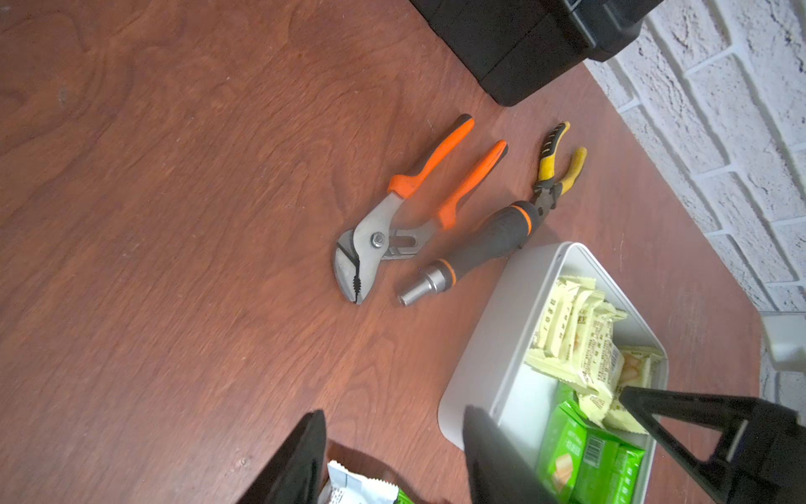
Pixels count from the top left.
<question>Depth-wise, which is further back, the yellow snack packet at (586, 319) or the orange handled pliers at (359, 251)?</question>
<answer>the yellow snack packet</answer>
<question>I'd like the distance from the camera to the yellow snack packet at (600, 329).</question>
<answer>26.6 cm</answer>
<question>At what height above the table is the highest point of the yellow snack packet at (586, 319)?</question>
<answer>4.8 cm</answer>
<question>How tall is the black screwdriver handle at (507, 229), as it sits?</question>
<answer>3.5 cm</answer>
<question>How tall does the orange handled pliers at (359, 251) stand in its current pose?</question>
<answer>1.9 cm</answer>
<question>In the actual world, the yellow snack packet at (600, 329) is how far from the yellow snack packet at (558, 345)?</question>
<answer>6.7 cm</answer>
